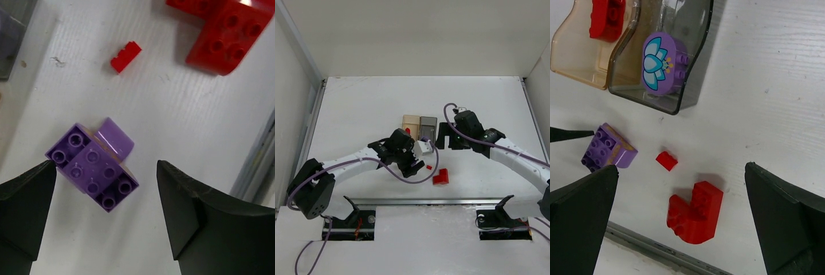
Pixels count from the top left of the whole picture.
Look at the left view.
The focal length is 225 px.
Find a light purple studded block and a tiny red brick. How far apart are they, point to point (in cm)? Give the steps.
Light purple studded block: pixel (95, 175), depth: about 15.5 cm
Tiny red brick: pixel (124, 55), depth: about 16.3 cm
Offset across the image: about 8.8 cm
Depth offset = 16.3 - 15.5 = 0.8 cm
Total distance = sqrt(offset across the image^2 + depth offset^2) = sqrt(8.8^2 + 0.8^2) = 8.8 cm
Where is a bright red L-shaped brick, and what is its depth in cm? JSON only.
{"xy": [226, 32], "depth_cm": 14.5}
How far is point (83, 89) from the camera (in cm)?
18.1
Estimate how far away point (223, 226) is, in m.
0.06
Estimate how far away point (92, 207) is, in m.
0.20
